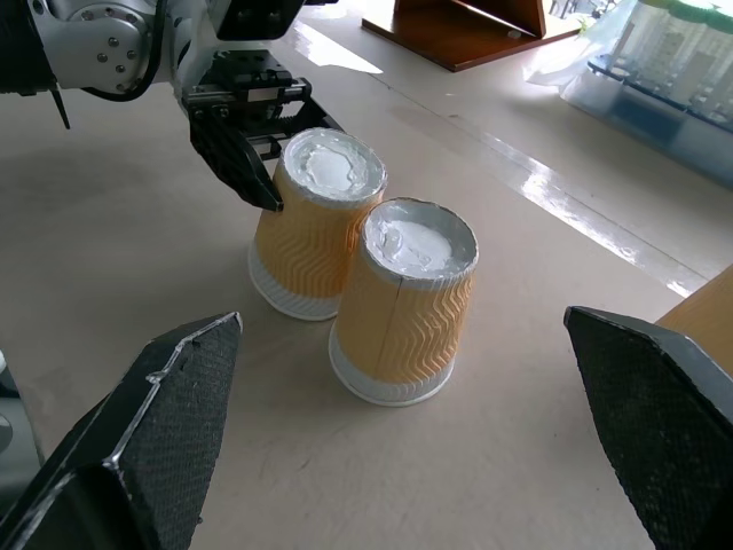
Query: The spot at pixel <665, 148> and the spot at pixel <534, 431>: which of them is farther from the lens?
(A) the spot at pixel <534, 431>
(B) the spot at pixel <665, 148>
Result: B
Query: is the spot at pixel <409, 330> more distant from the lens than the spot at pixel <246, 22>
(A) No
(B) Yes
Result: A
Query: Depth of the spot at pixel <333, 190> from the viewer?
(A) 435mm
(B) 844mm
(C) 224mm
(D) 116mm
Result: C
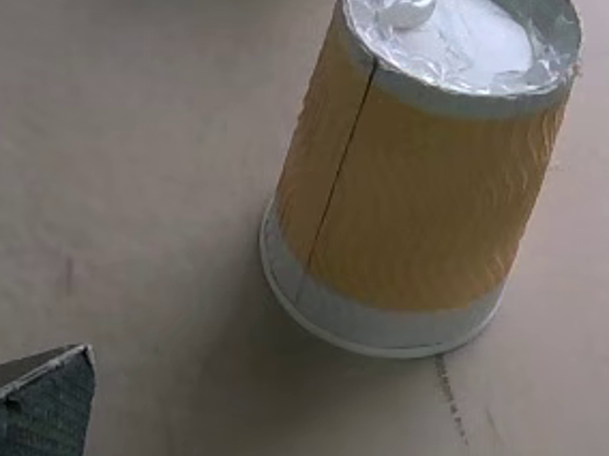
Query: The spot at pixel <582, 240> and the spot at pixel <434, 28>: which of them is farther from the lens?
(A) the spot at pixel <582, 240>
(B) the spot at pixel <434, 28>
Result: A
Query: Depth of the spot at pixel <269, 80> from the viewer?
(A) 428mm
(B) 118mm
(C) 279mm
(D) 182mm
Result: C
